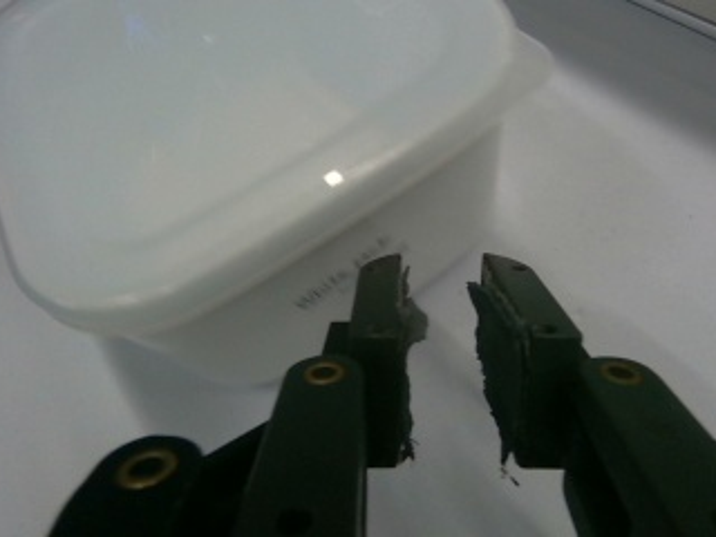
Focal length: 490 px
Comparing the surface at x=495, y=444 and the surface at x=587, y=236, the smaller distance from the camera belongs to the surface at x=495, y=444.
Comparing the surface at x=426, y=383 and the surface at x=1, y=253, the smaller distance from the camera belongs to the surface at x=426, y=383.
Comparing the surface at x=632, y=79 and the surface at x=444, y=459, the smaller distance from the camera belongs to the surface at x=444, y=459.
